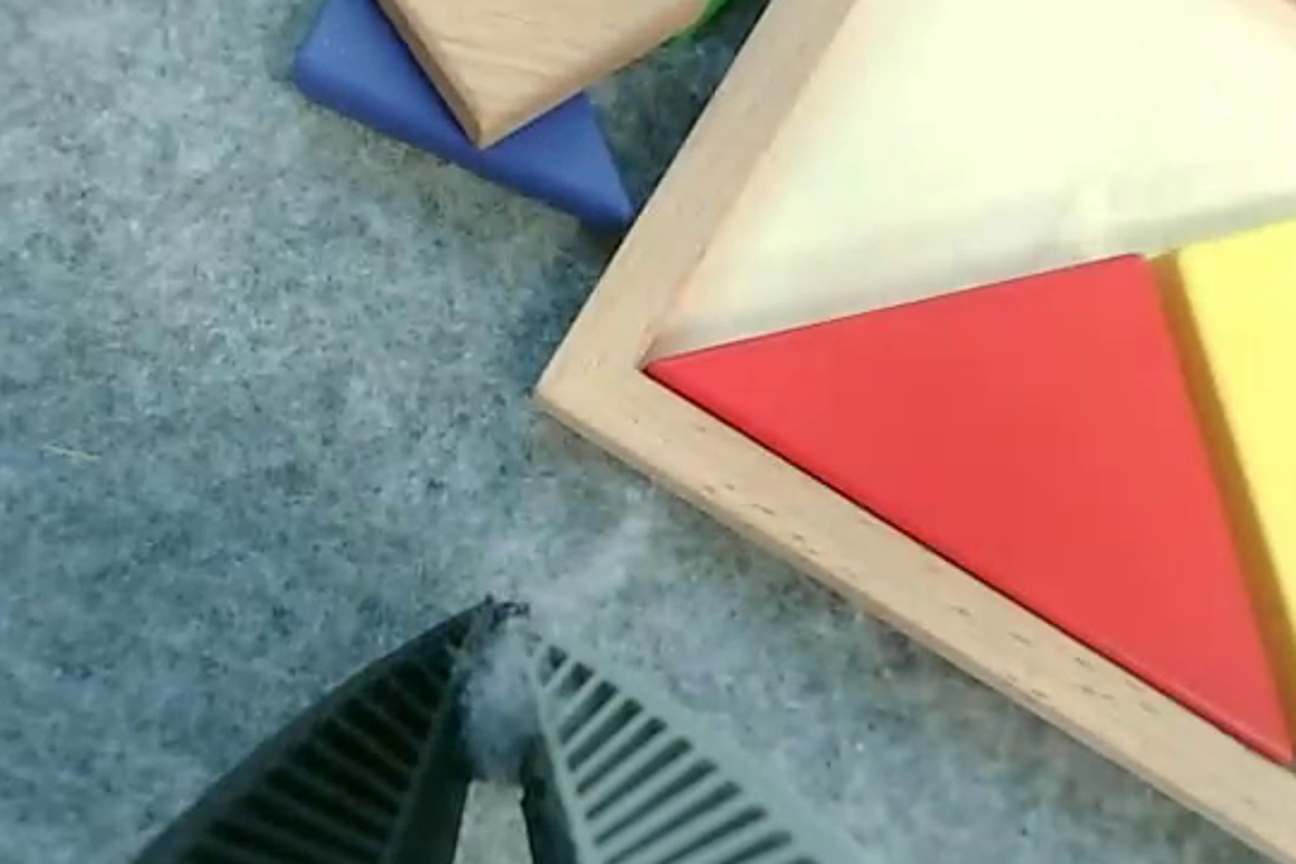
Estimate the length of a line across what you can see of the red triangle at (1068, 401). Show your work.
Actual span ~ 4.8 cm
Edges: (965, 569), (1150, 268)
Span in pixels = sqrt((1150 - 965)**2 + (569 - 268)**2) = 353 px
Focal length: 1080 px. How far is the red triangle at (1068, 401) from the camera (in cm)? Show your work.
Distance from the camera = focal length * actual span / span in pixels = 1080 * 4.8 / 353 = 14.7 cm
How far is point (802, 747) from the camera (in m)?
0.140
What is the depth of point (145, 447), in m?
0.138
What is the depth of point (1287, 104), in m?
0.157
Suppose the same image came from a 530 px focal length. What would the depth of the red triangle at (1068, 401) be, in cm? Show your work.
Distance from the camera = focal length * actual span / span in pixels = 530 * 4.8 / 353 = 7.2 cm
